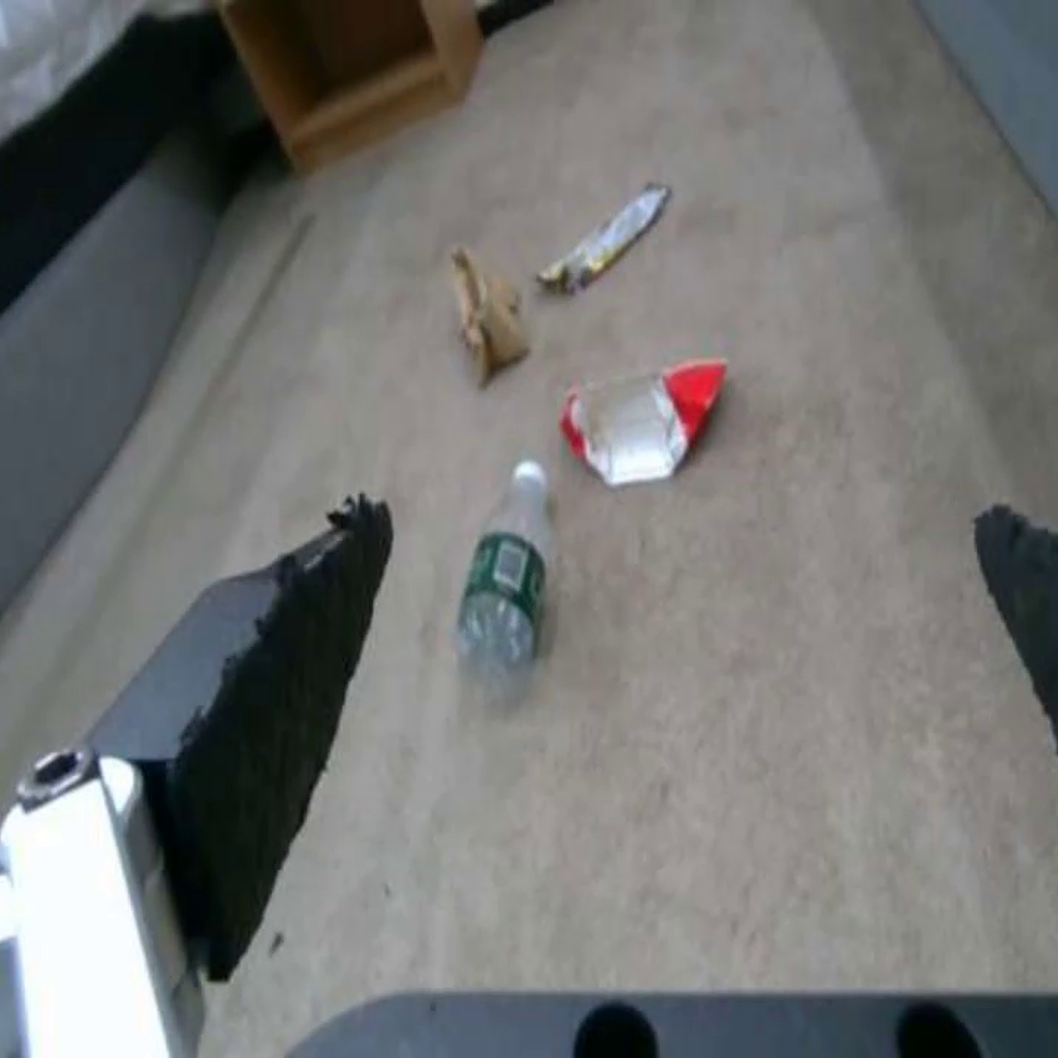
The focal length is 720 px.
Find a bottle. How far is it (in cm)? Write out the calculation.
Pixel: (500, 614)
Edges: (472, 563), (545, 574)
Apparent size = sqrt((545 - 472)^2 + (574 - 563)^2) = 74 px
Real size ≈ 5.7 cm
Distance from the camera = focal length * real size / apparent size = 720 * 5.7 / 74 = 55.5 cm
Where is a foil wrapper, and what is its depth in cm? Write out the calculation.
Pixel: (597, 252)
Edges: (552, 288), (670, 192)
Apparent size = sqrt((670 - 552)^2 + (288 - 192)^2) = 152 px
Real size ≈ 18.7 cm
Distance from the camera = focal length * real size / apparent size = 720 * 18.7 / 152 = 88.6 cm
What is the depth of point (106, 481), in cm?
102.7
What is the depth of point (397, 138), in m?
1.48
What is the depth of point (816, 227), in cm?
78.5
